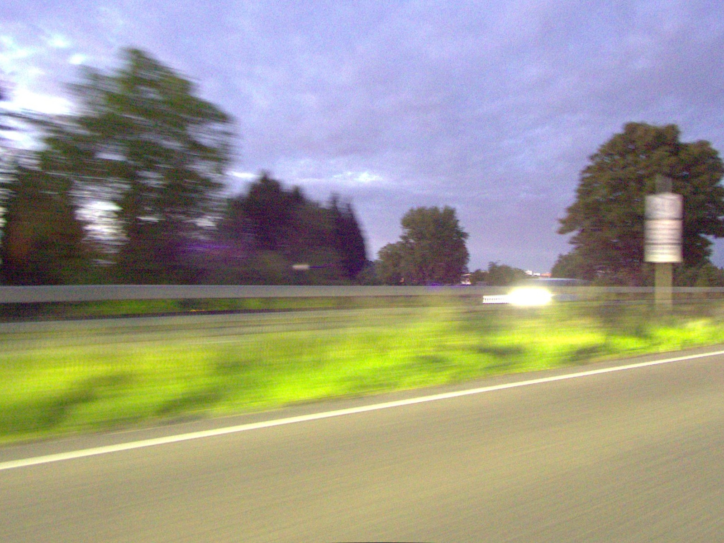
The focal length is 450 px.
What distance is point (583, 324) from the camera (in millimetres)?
8318

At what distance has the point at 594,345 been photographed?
846cm

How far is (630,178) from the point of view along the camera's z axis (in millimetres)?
32087

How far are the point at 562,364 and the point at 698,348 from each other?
4.24 m

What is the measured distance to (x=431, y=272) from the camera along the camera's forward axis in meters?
76.4

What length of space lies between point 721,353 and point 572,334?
301cm

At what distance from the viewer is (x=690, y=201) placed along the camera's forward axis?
100.0ft

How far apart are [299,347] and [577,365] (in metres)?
4.53

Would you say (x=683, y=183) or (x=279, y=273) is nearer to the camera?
(x=279, y=273)

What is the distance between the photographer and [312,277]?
21.5m

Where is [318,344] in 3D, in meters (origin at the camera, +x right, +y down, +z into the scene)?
(-0.69, 1.14, 7.27)

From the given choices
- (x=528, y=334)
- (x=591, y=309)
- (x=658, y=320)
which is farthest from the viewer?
(x=591, y=309)

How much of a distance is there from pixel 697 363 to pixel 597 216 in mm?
34948

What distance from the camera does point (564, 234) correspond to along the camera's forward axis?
124 ft

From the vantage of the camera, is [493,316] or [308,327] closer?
[308,327]

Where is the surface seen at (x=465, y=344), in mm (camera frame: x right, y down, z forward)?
(1868, 1269, 7953)

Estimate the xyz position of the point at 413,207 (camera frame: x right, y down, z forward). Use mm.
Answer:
(9066, -10715, 77394)

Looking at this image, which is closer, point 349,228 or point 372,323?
point 372,323

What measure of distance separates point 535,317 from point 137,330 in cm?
818

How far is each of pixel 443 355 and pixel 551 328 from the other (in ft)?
8.46

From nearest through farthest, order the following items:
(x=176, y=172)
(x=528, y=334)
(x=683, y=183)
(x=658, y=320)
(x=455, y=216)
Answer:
(x=528, y=334) < (x=658, y=320) < (x=176, y=172) < (x=683, y=183) < (x=455, y=216)

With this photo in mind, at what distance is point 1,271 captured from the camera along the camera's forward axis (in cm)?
2278

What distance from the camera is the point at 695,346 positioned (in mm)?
9190
